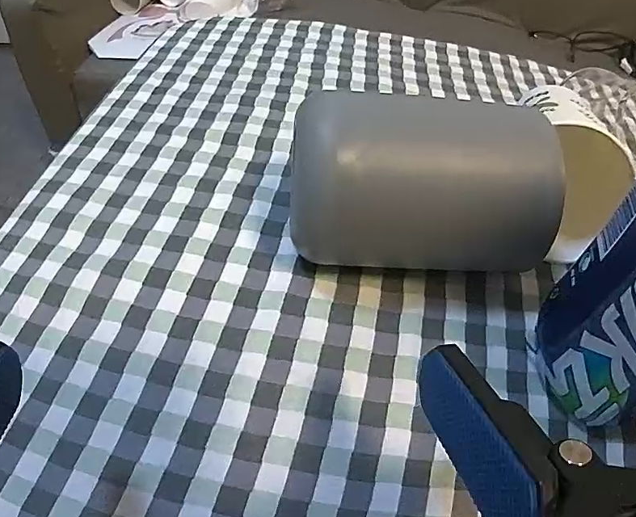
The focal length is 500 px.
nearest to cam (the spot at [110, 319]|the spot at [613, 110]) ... the spot at [110, 319]
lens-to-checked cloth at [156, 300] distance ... 18.9 cm
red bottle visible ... N
